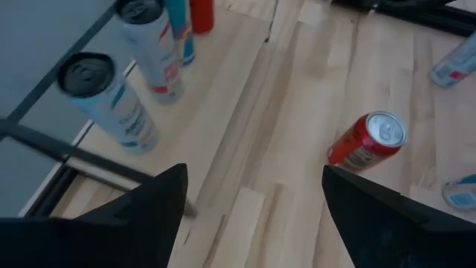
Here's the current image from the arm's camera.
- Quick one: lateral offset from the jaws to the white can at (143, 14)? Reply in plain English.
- Roughly 4.6 inches to the left for the white can at (143, 14).
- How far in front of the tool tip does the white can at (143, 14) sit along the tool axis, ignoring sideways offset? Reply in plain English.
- Roughly 7.8 inches ahead of the tips.
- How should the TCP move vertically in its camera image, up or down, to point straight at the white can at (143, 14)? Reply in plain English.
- It has to go up to point at the white can at (143, 14).
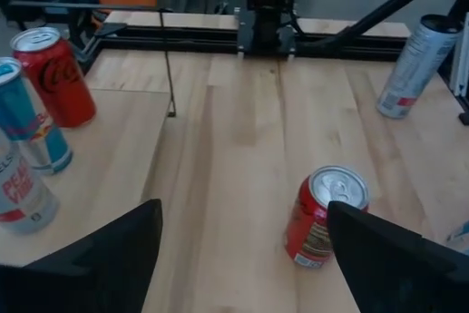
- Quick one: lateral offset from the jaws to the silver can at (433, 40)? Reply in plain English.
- Roughly 10.9 inches to the right for the silver can at (433, 40).
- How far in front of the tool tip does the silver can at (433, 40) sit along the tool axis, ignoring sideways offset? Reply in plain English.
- Roughly 13.5 inches ahead of the tips.
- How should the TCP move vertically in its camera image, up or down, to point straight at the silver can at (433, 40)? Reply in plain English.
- It has to go up to point at the silver can at (433, 40).
